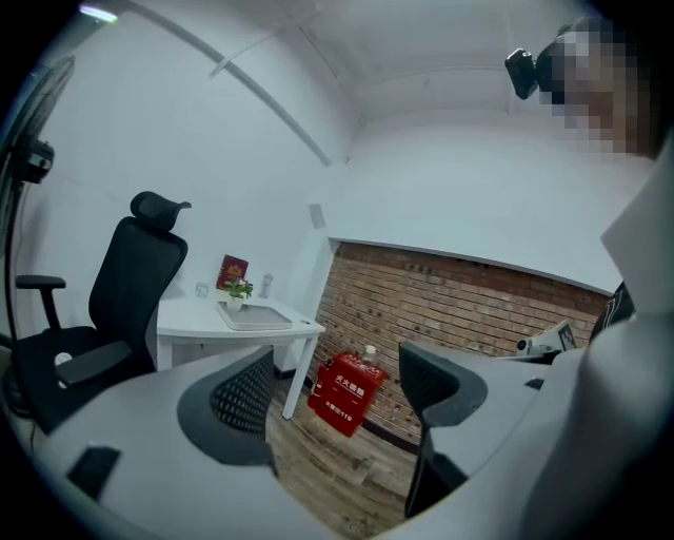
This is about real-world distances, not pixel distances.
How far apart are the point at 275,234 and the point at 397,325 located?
3.612 feet

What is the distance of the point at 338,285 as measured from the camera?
54.19 inches

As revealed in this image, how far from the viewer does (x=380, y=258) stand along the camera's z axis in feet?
4.03

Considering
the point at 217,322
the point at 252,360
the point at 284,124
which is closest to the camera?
the point at 252,360

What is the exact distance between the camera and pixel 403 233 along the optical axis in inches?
40.70

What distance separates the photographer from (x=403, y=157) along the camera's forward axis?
3.835 feet

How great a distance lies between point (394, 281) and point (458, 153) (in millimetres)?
1162

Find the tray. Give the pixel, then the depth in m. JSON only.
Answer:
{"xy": [257, 315], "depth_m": 0.658}

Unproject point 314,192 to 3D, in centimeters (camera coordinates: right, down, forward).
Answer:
(-20.9, -68.7, 134.9)

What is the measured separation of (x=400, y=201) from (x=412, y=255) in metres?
0.41

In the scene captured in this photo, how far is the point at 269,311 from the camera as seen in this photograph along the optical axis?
0.79 meters

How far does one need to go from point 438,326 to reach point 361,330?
54.4 cm

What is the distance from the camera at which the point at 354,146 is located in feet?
5.09

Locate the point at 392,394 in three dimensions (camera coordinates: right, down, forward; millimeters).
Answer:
(375, 870, 892)

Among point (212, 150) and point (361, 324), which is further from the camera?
point (361, 324)

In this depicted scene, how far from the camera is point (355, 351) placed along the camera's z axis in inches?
44.57

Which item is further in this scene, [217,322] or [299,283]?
[299,283]

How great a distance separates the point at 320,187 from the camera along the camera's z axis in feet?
4.57

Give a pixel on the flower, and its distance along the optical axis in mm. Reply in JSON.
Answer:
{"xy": [239, 291], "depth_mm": 602}
